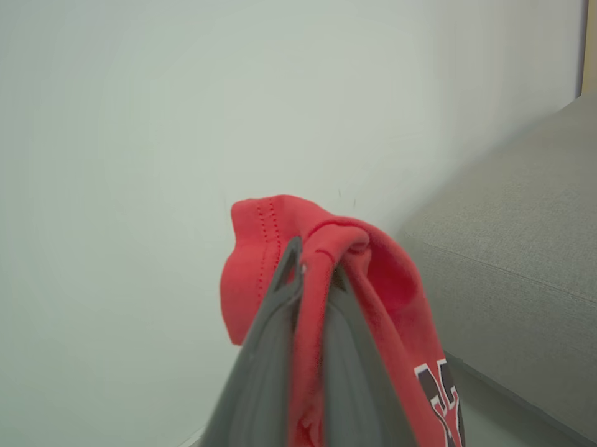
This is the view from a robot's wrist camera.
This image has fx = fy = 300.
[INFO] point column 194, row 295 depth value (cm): 53.9
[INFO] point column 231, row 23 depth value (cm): 47.4
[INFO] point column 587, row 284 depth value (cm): 35.8
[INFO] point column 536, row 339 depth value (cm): 39.6
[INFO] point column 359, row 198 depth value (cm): 70.3
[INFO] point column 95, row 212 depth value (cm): 43.5
